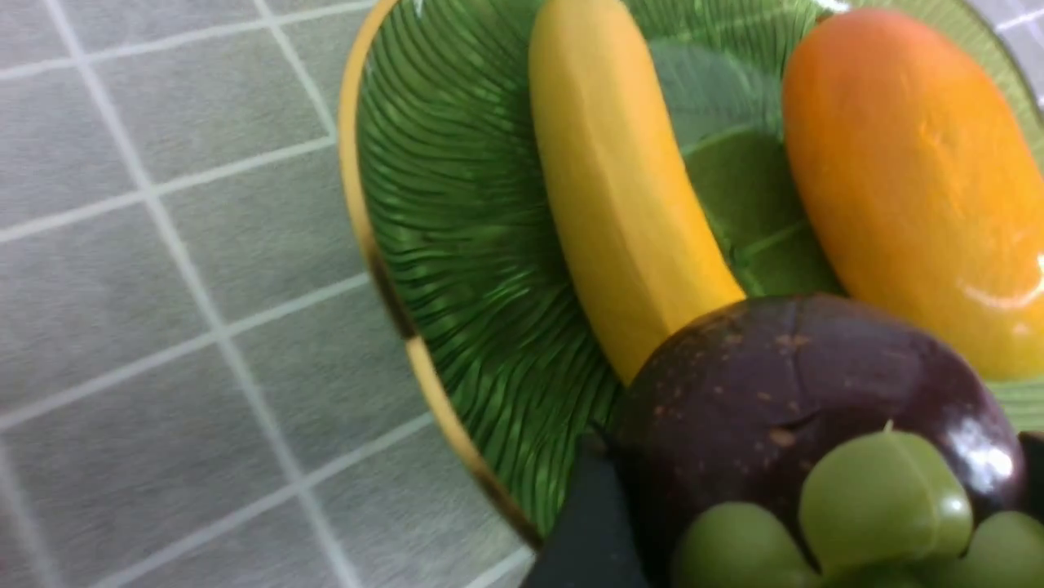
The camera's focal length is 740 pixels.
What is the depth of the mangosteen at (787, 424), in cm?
9.3
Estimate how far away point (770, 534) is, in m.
0.081
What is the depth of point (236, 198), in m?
0.189
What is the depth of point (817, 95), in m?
0.217
